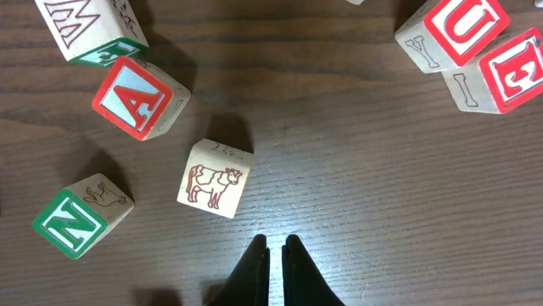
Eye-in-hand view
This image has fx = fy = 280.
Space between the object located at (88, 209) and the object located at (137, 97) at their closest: 4 cm
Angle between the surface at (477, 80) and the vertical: 1 degree
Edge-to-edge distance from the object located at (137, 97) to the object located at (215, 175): 2 cm
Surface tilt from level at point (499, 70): 2 degrees
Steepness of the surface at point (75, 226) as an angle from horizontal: 3 degrees
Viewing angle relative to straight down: 11 degrees
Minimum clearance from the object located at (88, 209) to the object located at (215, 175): 4 cm
